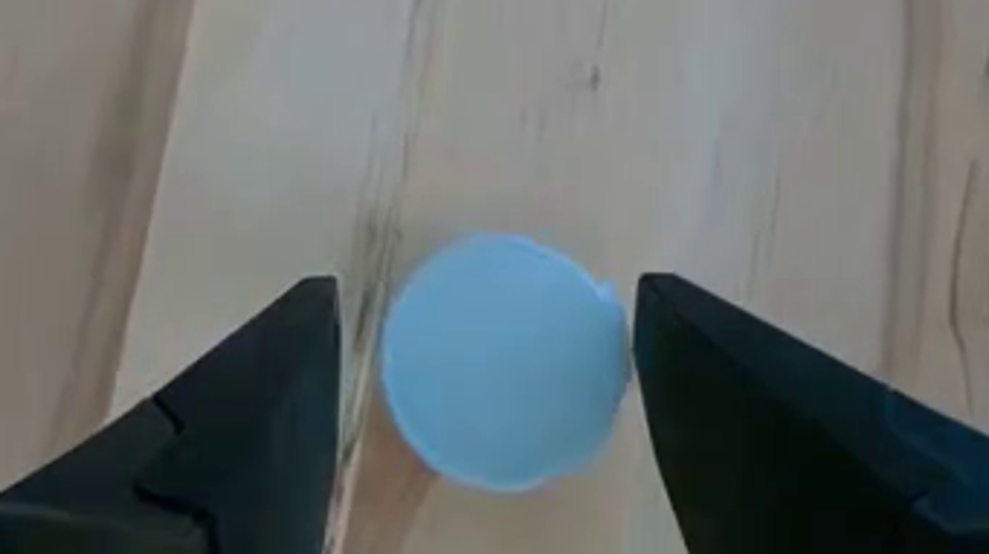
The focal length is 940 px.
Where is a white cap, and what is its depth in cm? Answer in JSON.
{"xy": [509, 358], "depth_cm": 10.0}
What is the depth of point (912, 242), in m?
0.16
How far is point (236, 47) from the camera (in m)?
0.17
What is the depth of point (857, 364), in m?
0.15
